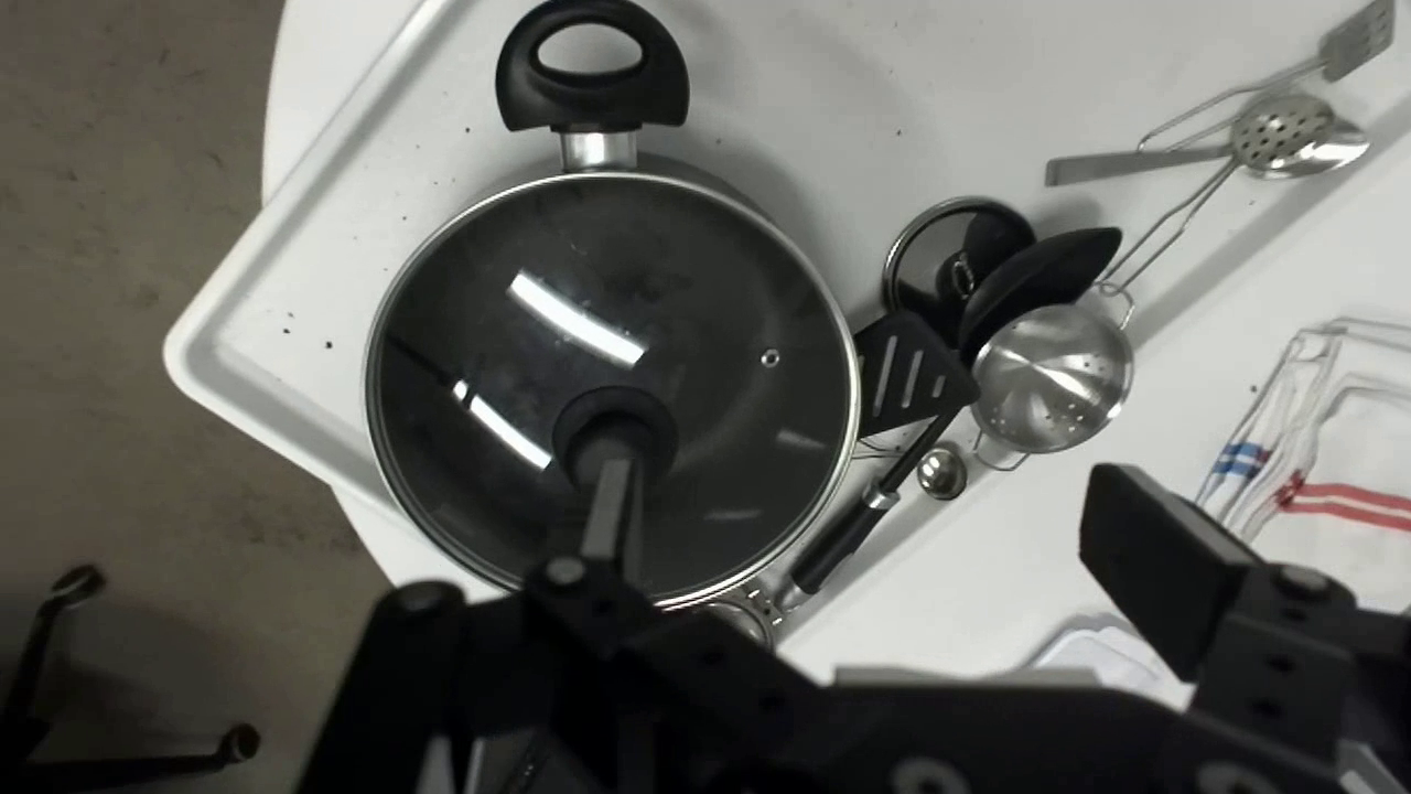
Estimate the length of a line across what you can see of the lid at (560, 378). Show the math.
Actual size ≈ 25.1 cm
Endpoints: (370, 357), (855, 411)
Size in the image = √((855 − 370)² + (411 − 357)²) = 488 px
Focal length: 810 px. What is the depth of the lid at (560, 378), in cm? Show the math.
Distance from the camera = focal length × actual size ÷ size in the image = 810 × 25.1 ÷ 488 = 41.7 cm
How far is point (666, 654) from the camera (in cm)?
9.3
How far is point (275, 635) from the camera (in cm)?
150.1
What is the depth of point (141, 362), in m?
1.26
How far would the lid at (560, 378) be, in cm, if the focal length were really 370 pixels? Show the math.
Distance from the camera = focal length × actual size ÷ size in the image = 370 × 25.1 ÷ 488 = 19.0 cm
